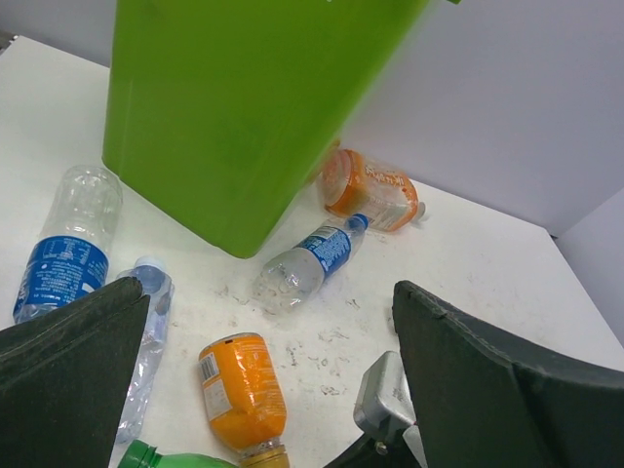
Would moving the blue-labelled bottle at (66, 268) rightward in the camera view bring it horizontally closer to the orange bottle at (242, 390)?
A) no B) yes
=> B
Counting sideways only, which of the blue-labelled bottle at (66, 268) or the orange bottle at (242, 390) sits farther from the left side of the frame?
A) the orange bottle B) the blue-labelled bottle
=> A
